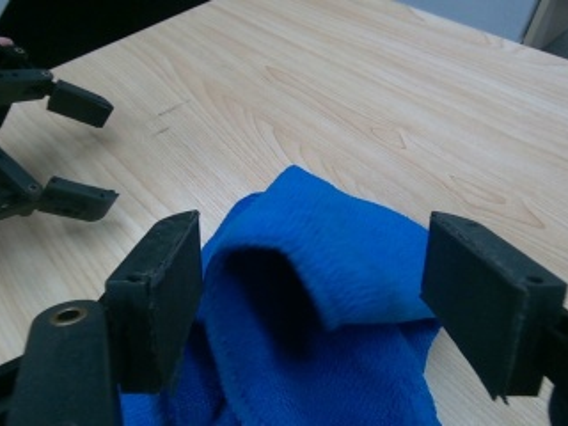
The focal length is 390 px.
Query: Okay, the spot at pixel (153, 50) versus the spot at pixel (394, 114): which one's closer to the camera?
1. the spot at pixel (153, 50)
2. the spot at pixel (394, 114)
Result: 2. the spot at pixel (394, 114)
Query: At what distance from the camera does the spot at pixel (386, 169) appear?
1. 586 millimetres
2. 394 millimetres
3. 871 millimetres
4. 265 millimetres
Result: 4. 265 millimetres
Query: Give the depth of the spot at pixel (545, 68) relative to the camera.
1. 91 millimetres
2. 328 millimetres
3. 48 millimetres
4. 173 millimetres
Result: 2. 328 millimetres
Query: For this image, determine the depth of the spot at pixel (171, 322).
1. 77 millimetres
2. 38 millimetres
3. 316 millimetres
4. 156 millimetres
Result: 1. 77 millimetres
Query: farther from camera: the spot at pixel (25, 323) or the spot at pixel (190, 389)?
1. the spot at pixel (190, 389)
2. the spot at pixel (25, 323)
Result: 2. the spot at pixel (25, 323)
